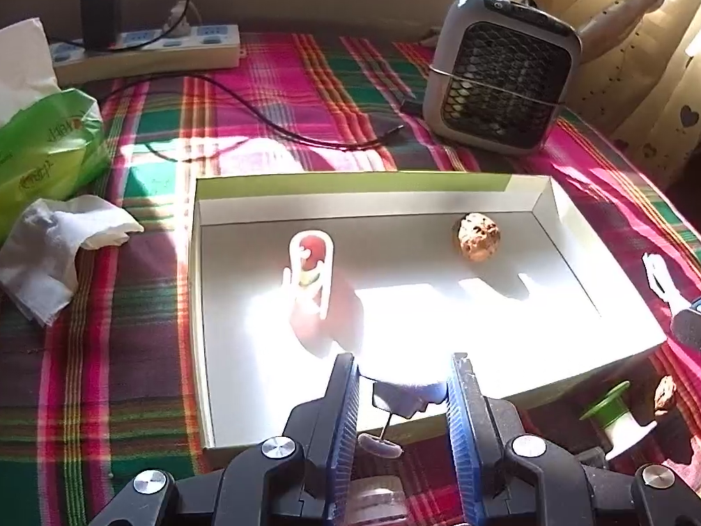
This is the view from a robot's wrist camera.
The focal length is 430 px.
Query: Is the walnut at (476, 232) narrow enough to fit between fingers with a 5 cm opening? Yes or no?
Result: Yes.
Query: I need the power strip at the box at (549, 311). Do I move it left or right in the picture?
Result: right
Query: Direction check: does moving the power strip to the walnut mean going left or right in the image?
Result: right
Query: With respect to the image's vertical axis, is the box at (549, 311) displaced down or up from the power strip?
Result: down
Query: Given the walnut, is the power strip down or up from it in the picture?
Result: up
